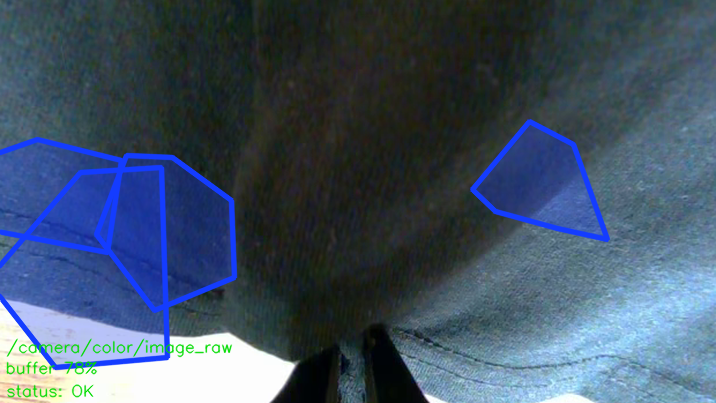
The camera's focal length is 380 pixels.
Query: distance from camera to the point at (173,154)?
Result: Along the camera's viewing axis, the point at (173,154) is 73 mm out.
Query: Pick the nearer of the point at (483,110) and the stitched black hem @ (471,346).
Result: Comparing the point at (483,110) with the stitched black hem @ (471,346), the nearer to the camera is the point at (483,110).
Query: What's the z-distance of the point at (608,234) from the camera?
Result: The depth of the point at (608,234) is 84 mm.
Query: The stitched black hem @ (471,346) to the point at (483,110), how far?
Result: Straight-line distance, the stitched black hem @ (471,346) to the point at (483,110): 67 mm.
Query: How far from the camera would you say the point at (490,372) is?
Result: The estimated depth of the point at (490,372) from the camera is 107 mm.
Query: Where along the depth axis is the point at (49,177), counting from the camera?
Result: In this image, the depth of the point at (49,177) is roughly 72 mm.
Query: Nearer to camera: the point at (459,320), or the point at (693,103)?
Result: Between the point at (459,320) and the point at (693,103), the one that comes first in depth is the point at (693,103).
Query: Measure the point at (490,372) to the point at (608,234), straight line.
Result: The real-world distance between the point at (490,372) and the point at (608,234) is approximately 51 mm.
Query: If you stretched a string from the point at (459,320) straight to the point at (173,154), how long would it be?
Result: The point at (459,320) and the point at (173,154) sit about 77 mm from each other.
